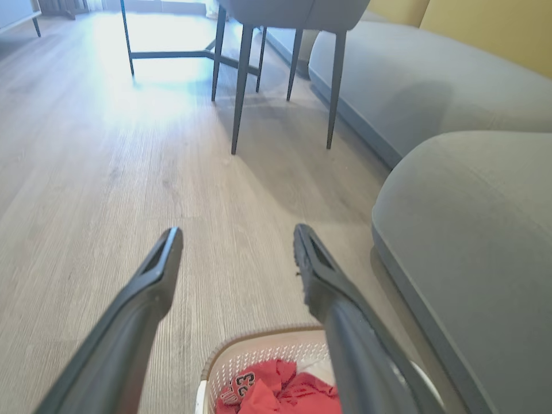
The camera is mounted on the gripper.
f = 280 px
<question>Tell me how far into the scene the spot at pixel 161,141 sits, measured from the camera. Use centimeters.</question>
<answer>102.8 cm</answer>
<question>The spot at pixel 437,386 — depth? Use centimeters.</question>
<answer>53.9 cm</answer>
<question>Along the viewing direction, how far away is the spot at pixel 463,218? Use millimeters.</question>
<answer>467 mm</answer>
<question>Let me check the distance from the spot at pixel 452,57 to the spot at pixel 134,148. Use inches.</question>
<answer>45.7 in</answer>
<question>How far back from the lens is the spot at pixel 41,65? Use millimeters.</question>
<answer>1463 mm</answer>
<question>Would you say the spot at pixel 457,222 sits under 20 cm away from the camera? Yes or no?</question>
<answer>No</answer>
